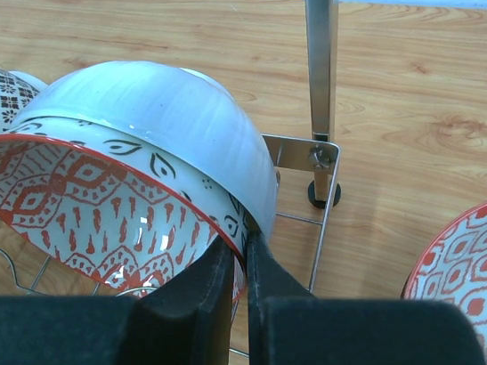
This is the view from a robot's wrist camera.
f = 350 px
[request] Would the leaf-patterned bowl near (111,205) remain out ahead of the end effector after it moves 1.4cm forward?
1) No
2) Yes
[reply] 2) Yes
[request] left or right to line up w/ the leaf-patterned bowl near (111,205)?
1) left
2) right
[reply] 1) left
